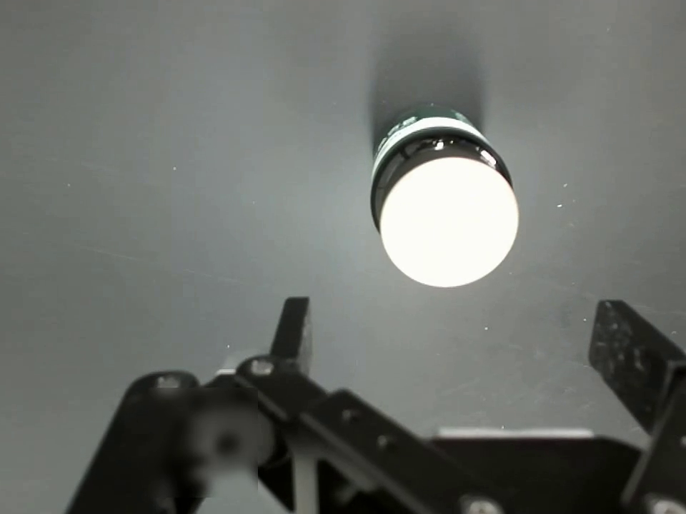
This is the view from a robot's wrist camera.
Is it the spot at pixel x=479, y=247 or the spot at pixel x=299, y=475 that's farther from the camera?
spot at pixel x=479, y=247

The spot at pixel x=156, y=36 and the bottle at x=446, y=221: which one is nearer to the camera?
bottle at x=446, y=221

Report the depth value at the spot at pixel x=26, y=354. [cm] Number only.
39

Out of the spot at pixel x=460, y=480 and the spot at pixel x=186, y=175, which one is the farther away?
spot at pixel x=186, y=175

